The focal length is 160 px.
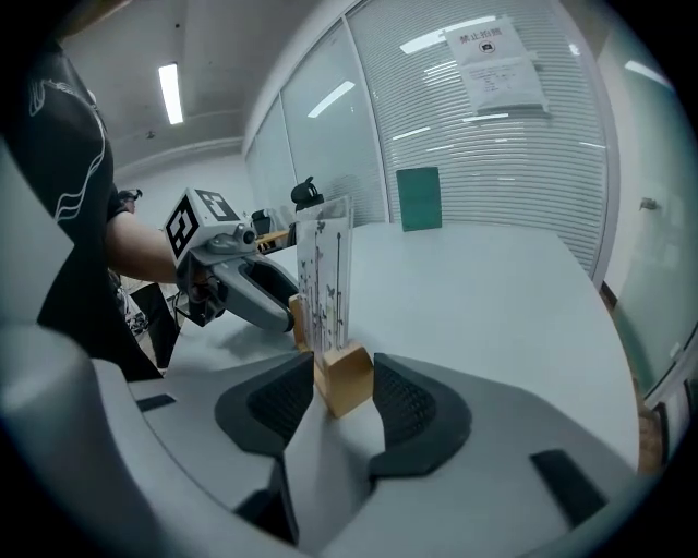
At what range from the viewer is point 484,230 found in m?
0.492

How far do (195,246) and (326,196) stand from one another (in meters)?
1.410

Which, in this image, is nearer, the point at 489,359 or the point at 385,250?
the point at 489,359

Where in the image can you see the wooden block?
(344, 375)

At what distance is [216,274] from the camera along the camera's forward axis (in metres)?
0.138

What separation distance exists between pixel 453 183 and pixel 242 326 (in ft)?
3.107

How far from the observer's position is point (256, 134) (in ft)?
6.573

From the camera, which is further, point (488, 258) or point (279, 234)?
point (279, 234)

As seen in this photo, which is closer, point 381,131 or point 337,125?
point 381,131

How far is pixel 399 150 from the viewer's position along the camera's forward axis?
76.2 centimetres

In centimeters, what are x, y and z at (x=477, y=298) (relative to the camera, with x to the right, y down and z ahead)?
(19.2, 3.6, 20.4)

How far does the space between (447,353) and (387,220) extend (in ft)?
3.176

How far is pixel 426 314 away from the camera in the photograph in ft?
0.670

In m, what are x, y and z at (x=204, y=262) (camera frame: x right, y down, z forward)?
(-0.142, -0.012, 0.135)

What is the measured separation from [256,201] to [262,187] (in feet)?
2.156

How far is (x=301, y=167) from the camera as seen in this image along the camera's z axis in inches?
58.35

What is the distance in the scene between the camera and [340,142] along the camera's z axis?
101.5 centimetres

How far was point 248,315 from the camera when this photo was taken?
0.145 m
